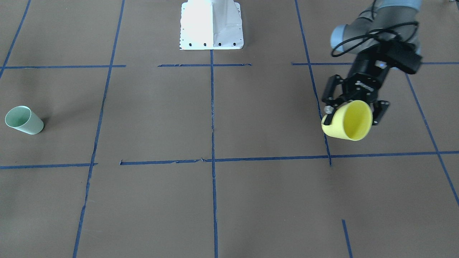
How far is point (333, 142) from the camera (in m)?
0.883
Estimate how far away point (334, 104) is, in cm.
52.5
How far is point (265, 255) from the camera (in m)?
0.724
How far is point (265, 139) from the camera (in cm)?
87.7
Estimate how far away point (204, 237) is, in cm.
73.4
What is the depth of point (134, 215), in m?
0.753
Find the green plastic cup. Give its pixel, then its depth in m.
(24, 119), 0.822 m
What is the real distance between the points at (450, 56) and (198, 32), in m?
1.090
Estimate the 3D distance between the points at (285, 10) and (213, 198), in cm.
90.0
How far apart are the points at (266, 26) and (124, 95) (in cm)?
66.9
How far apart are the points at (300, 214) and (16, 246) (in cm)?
83.3
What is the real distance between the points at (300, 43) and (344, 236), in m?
0.765
